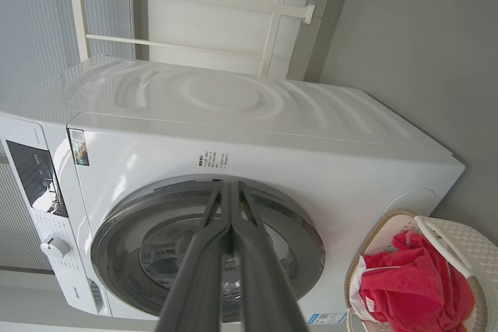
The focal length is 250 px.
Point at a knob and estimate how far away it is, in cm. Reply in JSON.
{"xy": [56, 249], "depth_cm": 53.2}
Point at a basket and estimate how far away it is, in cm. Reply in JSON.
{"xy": [492, 309], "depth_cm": 27.8}
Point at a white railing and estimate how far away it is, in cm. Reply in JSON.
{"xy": [274, 7], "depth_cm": 111.1}
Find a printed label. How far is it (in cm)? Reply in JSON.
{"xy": [76, 133], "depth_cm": 38.8}
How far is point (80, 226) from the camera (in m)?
0.504
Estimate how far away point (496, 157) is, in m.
0.405
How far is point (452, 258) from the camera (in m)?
0.322
